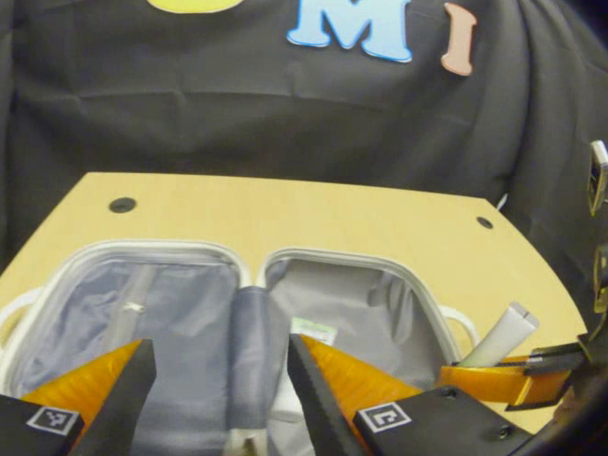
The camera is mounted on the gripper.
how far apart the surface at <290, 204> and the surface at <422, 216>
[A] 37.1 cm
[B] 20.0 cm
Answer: A
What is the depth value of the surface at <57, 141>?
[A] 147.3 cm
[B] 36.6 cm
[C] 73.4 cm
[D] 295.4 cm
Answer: C
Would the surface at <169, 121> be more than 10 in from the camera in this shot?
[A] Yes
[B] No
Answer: A
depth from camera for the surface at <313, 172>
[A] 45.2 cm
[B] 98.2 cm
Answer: B
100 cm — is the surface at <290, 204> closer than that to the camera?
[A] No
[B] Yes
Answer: B
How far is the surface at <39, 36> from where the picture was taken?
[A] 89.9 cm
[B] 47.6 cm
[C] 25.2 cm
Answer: B
